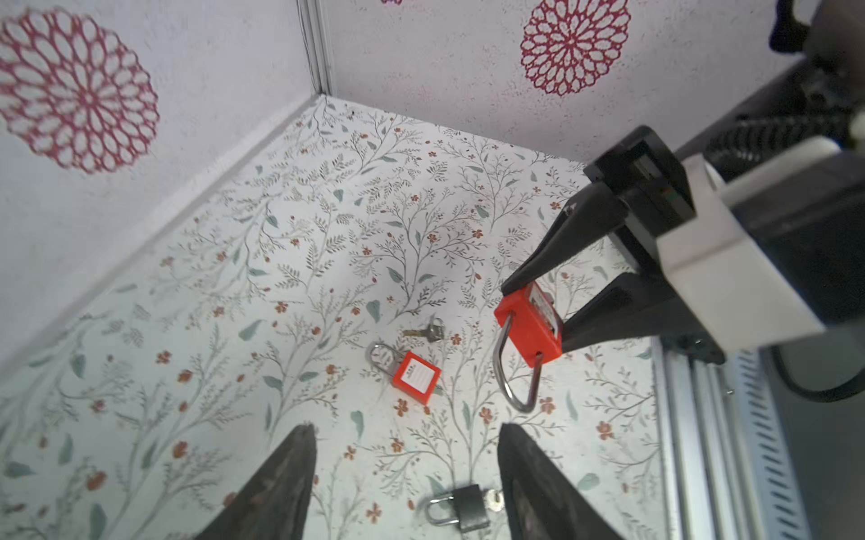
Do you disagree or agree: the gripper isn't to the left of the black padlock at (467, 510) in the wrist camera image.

Disagree.

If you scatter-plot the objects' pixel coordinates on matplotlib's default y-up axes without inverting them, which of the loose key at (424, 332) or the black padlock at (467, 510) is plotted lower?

The loose key.

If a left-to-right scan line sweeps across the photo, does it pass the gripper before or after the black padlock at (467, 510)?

Before.

